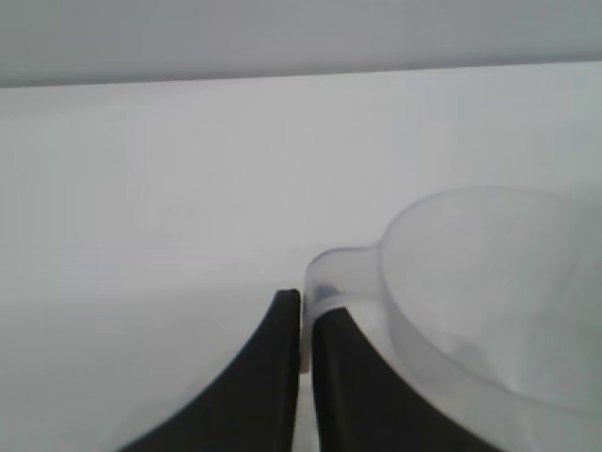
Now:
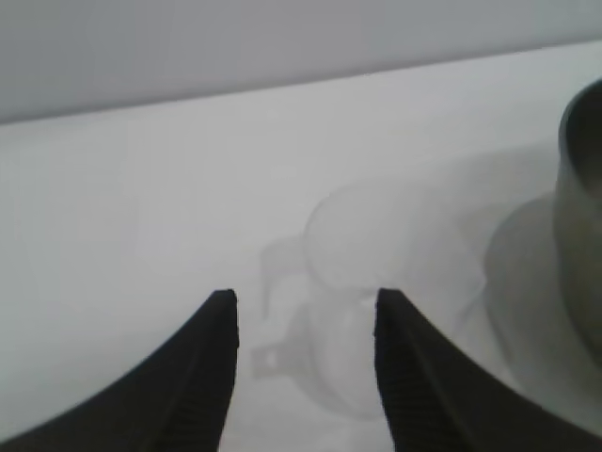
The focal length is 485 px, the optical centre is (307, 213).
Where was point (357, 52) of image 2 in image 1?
[482, 23]
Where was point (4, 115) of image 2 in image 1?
[65, 64]
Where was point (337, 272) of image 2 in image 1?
[444, 309]
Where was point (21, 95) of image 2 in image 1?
[84, 43]
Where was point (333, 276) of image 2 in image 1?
[438, 314]
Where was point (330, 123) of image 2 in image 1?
[440, 108]
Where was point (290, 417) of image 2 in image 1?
out of view
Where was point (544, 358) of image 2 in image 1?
out of view
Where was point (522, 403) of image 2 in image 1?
on the gripper
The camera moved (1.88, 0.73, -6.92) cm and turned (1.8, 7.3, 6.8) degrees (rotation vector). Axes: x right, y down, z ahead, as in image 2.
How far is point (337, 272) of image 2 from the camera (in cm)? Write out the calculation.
In image 1: (444, 309)
Lens distortion: small
Corrected for the turn = (444, 309) rotated by (-1.8, -7.3, -6.8) degrees = (391, 309)
Parallax in x = 391 - 337 = 54 px
Pixels from centre = 391 - 307 = 84 px
Depth = (focal length * move right - pixels from centre * move ahead) / parallax = (485 * 1.88 - 84 * (-6.92)) / 54 = (911.8 - (-581.28)) / 54 = 1493.08 / 54 = 27.6 cm
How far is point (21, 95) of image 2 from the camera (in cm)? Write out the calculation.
In image 1: (84, 43)
Lens distortion: small
Corrected for the turn = (84, 43) rotated by (-1.8, -7.3, -6.8) degrees = (-13, 81)
Parallax in x = -13 - 21 = -34 px
Pixels from centre = -13 - 307 = -320 px
Depth = (focal length * move right - pixels from centre * move ahead) / parallax = (485 * 1.88 - (-320) * (-6.92)) / (-34) = (911.8 - 2214.4) / (-34) = -1302.6 / (-34) = 38.3 cm
